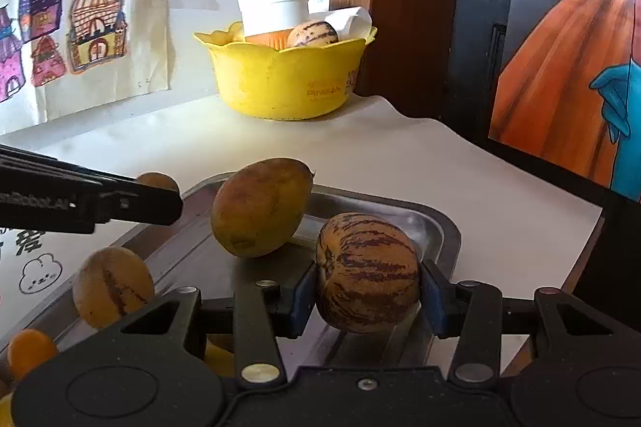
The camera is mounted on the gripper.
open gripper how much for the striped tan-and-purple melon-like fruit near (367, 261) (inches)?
~1.4in.

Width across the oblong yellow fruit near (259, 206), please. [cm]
~5.1cm.

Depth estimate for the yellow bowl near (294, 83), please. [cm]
~35.3cm.

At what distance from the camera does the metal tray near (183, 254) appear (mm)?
~209mm.

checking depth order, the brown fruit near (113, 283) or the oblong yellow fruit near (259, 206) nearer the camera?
The brown fruit.

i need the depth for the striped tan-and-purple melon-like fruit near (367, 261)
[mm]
~120mm.

